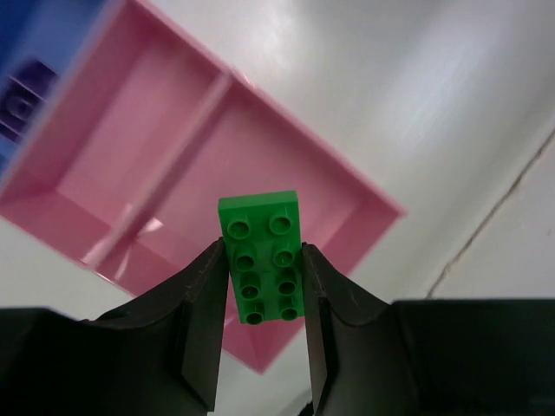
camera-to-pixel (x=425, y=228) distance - 31.5 cm
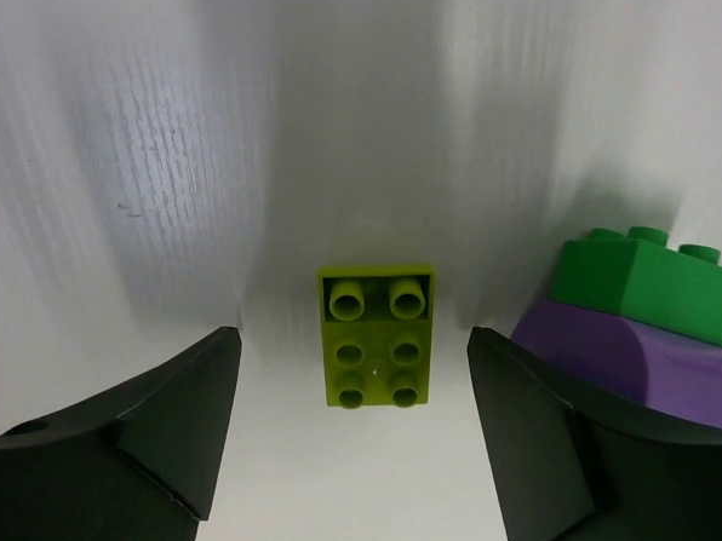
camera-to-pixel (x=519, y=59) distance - 11.8 cm
